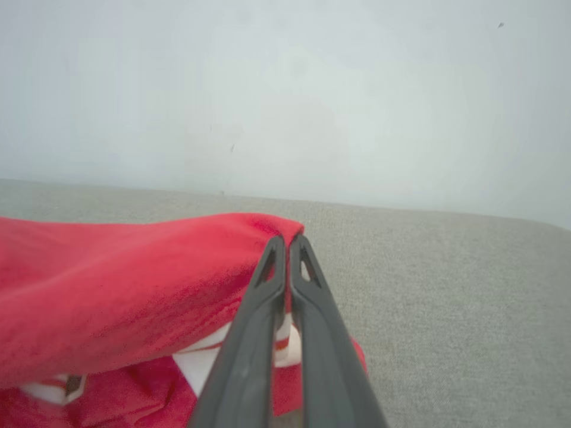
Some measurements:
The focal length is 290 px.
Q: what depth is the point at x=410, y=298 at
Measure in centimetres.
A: 22.3 cm
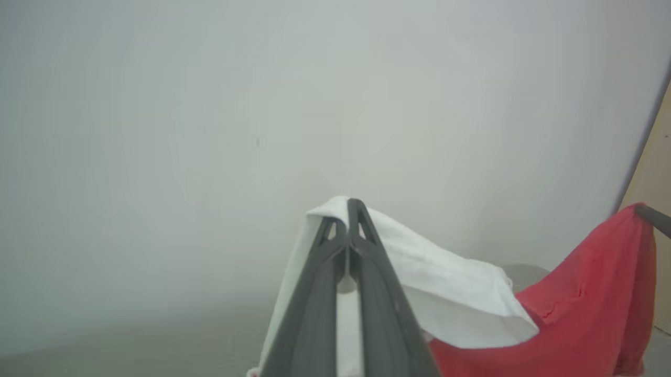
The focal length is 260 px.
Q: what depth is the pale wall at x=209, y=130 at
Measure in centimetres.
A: 41.6 cm
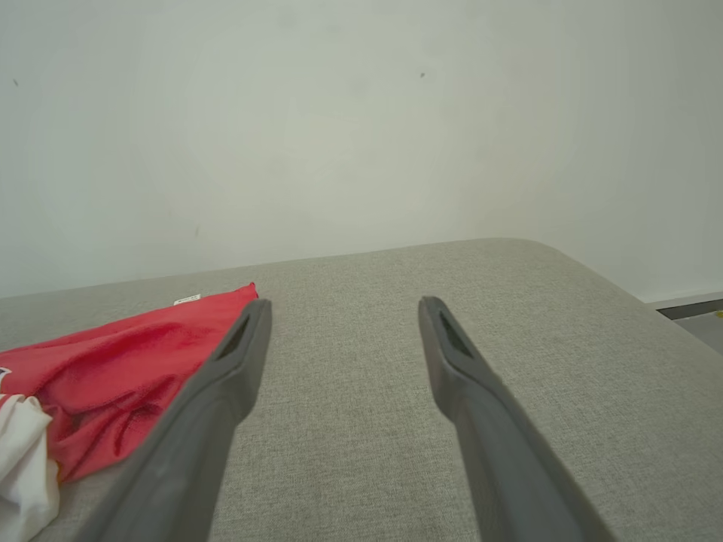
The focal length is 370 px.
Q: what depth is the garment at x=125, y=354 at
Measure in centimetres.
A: 23.1 cm
